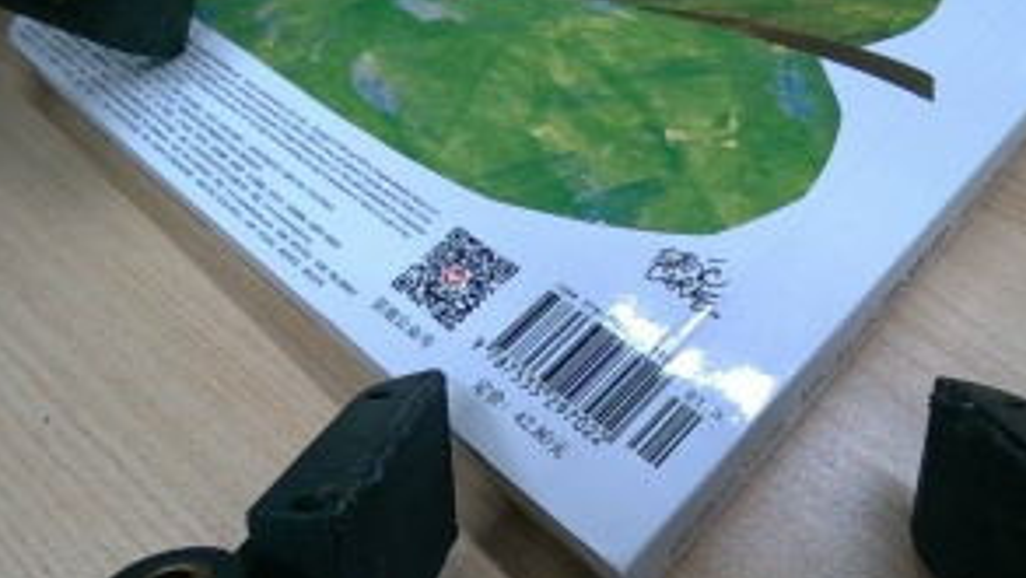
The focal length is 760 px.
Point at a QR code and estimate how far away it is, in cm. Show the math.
Location: (460, 271)
Opposite edges: (425, 304), (484, 249)
Apparent span = sqrt((484 - 425)^2 + (304 - 249)^2) = 81 px
Real span ≈ 1.1 cm
Distance = focal length * real span / apparent span = 760 * 1.1 / 81 = 10.3 cm
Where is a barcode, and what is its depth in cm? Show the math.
Location: (558, 341)
Opposite edges: (557, 393), (608, 326)
Apparent span = sqrt((608 - 557)^2 + (393 - 326)^2) = 84 px
Real span ≈ 1.1 cm
Distance = focal length * real span / apparent span = 760 * 1.1 / 84 = 10.0 cm
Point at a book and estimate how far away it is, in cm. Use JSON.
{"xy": [600, 194], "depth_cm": 10.6}
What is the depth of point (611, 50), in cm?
12.6
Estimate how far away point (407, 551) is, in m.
0.078
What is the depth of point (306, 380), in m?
0.124
